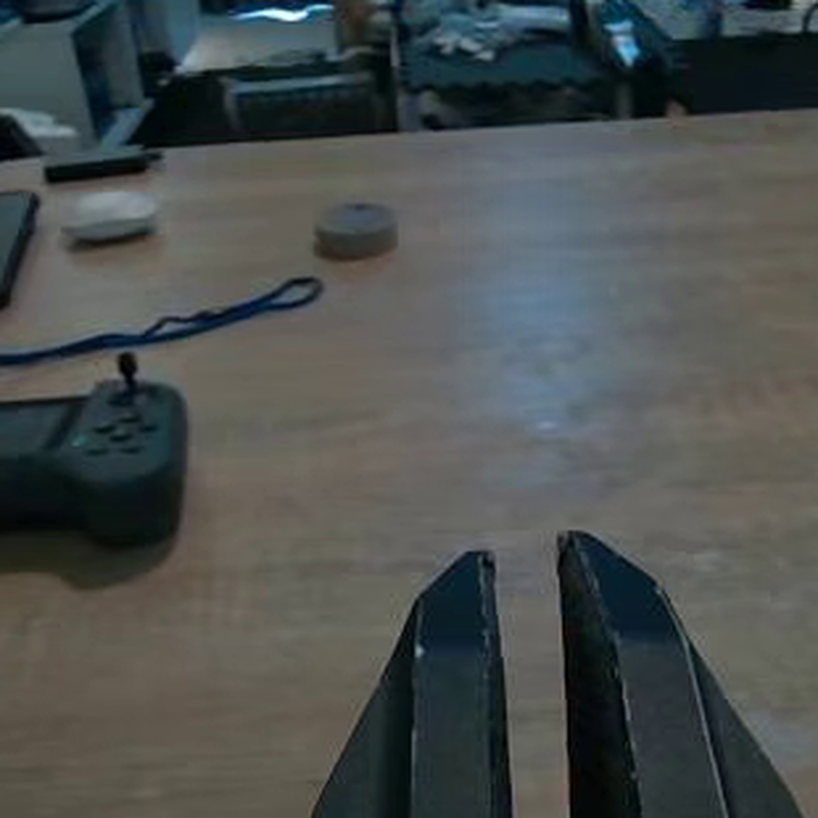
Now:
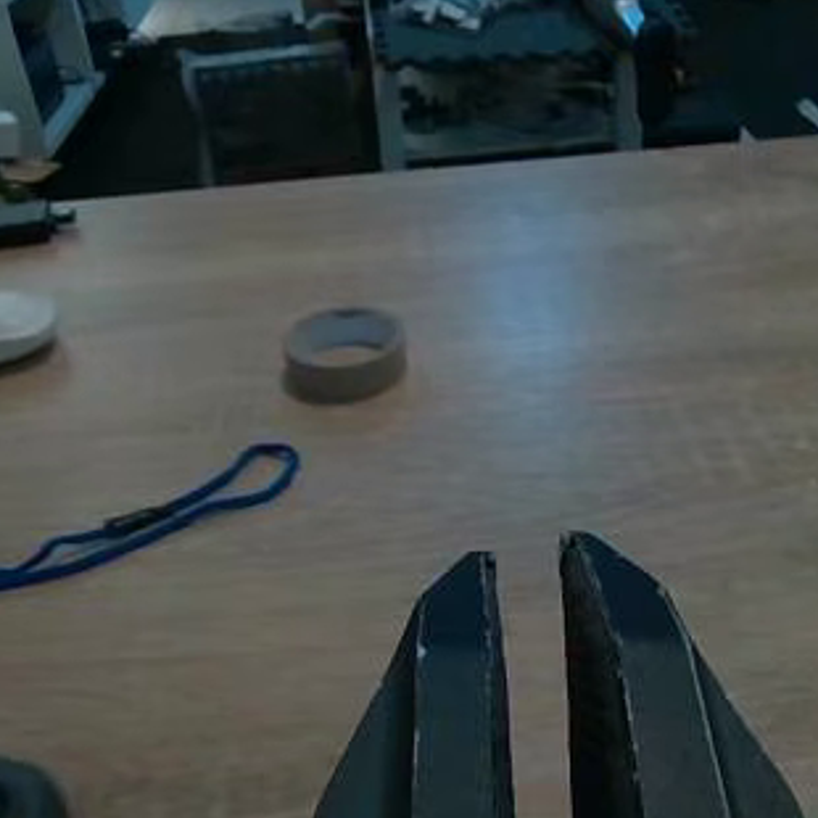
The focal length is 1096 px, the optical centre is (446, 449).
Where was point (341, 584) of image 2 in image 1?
[350, 342]
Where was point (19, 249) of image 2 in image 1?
[122, 176]
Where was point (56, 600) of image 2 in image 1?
[167, 349]
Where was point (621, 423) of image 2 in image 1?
[543, 269]
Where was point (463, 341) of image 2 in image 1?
[442, 228]
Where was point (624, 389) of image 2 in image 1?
[549, 253]
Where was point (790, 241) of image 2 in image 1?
[686, 175]
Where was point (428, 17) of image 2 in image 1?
[448, 49]
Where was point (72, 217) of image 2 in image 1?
[160, 157]
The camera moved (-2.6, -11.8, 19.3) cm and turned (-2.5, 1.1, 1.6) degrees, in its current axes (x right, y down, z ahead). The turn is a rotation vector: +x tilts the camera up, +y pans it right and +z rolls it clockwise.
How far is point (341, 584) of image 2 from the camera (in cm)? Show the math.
Match in image 1: (350, 342)
Lens distortion: small
Without the rotation = (350, 342) rotated by (2.5, -1.1, -1.6) degrees = (325, 296)
Disparity in y = 296 - 584 = -288 px
Pixels from centre = 296 - 449 = -153 px
Depth = (focal length × move down - pixels from centre × move ahead) / disparity = (1096 × (-11.8) - (-153) × 19.3) / (-288) = (-12932.8 - (-2952.9)) / (-288) = -9979.9 / (-288) = 34.7 cm
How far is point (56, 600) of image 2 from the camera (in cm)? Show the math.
Match in image 1: (167, 349)
Lens distortion: small
Without the rotation = (167, 349) rotated by (2.5, -1.1, -1.6) degrees = (140, 308)
Disparity in y = 308 - 600 = -292 px
Pixels from centre = 308 - 449 = -141 px
Depth = (focal length × move down - pixels from centre × move ahead) / disparity = (1096 × (-11.8) - (-141) × 19.3) / (-292) = (-12932.8 - (-2721.3)) / (-292) = -10211.5 / (-292) = 35.0 cm
